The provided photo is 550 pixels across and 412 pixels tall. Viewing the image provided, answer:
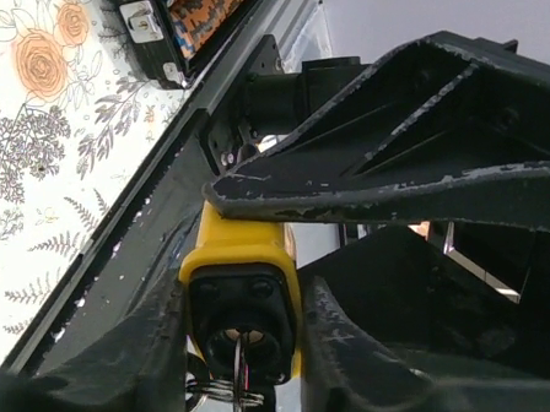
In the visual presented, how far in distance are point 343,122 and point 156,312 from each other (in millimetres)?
80

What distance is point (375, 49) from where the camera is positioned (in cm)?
83.3

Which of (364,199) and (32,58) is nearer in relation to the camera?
(364,199)

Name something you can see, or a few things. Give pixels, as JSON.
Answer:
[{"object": "ring", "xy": [220, 389]}]

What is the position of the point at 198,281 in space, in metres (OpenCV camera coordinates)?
(-0.018, 0.017, 0.121)

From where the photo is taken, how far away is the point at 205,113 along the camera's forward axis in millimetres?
491

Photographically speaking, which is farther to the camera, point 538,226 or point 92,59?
point 92,59

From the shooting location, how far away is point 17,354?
0.30 metres

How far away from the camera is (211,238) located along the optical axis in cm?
12.9

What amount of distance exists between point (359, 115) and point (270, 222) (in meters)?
0.04

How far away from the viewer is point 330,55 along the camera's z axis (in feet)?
2.76

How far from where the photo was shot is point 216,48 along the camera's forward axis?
1.458ft

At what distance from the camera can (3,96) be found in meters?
0.29

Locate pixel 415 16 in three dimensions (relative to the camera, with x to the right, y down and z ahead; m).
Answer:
(0.203, -0.275, 0.778)

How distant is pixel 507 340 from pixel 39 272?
26.8 cm

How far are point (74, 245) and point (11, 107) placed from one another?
98 millimetres

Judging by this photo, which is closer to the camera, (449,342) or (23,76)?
(449,342)

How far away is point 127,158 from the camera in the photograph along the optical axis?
393mm
